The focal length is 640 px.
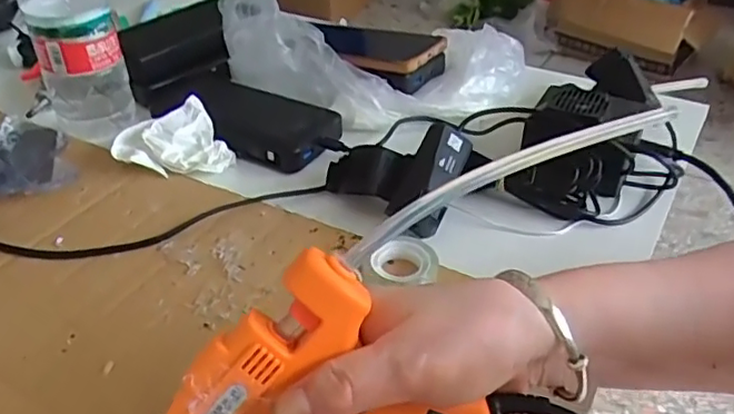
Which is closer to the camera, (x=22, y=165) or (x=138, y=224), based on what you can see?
(x=138, y=224)

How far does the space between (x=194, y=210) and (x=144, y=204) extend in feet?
0.13

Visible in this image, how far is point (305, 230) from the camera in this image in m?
0.43

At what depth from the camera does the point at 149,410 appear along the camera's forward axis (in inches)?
12.46

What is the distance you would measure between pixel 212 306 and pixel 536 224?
0.22 metres

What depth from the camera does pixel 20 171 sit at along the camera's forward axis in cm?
48.1

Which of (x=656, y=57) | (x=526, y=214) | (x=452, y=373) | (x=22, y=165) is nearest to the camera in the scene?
(x=452, y=373)

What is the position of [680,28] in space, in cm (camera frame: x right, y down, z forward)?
(113.3, -64.6, 230.8)

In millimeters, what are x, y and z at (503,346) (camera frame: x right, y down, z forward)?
(53, 54, 248)

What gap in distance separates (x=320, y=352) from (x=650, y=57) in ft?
8.09

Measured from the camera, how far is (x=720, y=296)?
0.28 m

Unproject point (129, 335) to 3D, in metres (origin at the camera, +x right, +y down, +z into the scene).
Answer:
(-0.132, 0.071, 0.354)

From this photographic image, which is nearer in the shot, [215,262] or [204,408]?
[204,408]

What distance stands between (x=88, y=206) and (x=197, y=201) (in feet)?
0.26

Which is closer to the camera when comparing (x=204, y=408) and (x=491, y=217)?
(x=204, y=408)

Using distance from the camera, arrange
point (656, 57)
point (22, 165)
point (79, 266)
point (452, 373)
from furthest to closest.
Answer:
point (656, 57) > point (22, 165) > point (79, 266) > point (452, 373)

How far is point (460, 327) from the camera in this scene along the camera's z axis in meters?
0.25

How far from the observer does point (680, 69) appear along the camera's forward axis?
240.1cm

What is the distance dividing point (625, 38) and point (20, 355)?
2.47 metres

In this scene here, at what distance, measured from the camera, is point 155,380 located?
1.086ft

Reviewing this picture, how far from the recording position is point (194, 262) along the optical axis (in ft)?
1.33

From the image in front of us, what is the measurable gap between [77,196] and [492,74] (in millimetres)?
354

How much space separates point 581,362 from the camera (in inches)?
10.13
